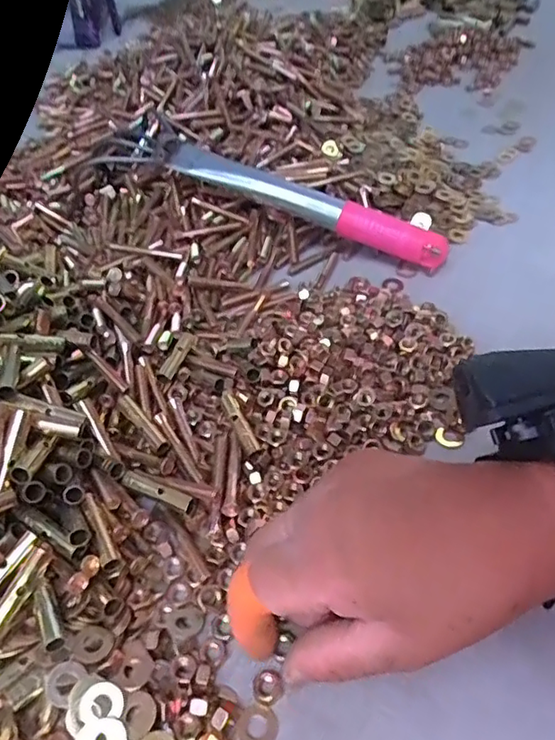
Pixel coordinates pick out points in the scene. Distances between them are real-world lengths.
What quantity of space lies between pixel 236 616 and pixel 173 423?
131 mm

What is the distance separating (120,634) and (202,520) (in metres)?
0.067

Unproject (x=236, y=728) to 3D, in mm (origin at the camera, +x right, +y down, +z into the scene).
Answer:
(-17, 148, 235)

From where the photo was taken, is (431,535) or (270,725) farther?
(270,725)

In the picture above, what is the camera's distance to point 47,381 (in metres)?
0.314

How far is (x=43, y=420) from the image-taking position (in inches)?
11.50

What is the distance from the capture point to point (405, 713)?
0.229m

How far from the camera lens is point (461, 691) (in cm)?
23.8

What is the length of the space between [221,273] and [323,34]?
398 mm

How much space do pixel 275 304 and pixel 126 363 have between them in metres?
0.121

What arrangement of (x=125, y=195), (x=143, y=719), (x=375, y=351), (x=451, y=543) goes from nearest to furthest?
(x=451, y=543)
(x=143, y=719)
(x=375, y=351)
(x=125, y=195)

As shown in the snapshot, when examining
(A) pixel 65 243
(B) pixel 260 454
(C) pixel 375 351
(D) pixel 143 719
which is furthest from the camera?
(A) pixel 65 243

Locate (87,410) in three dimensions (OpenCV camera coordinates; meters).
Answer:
(-0.107, 0.023, 0.321)

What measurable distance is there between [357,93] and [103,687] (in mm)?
627

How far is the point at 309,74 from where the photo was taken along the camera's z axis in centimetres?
59.8

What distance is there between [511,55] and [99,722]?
0.734m

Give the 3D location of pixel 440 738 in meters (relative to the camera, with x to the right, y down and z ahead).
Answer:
(0.065, 0.146, 0.225)

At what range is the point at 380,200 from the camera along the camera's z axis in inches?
19.15

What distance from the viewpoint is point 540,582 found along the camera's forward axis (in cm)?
20.6

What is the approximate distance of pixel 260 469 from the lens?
0.317 metres

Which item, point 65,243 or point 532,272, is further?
point 65,243

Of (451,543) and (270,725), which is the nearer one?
(451,543)

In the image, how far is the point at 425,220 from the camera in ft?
1.525
